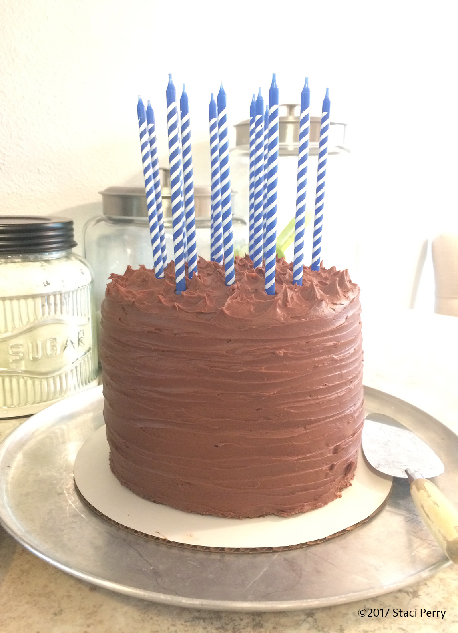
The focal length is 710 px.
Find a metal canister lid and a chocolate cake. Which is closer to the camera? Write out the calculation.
Metal canister lid: at (293, 134), depth ≈ 88.5 cm
Chocolate cake: at (233, 387), depth ≈ 52.0 cm
Compare the depths: 52.0 < 88.5
Closer to the camera: chocolate cake
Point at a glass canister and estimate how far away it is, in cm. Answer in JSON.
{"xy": [134, 235], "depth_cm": 84.1}
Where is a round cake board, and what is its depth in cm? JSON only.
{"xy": [220, 527], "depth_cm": 53.0}
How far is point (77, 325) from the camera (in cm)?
72.7
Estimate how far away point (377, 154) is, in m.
1.23
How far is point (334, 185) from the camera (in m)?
1.15
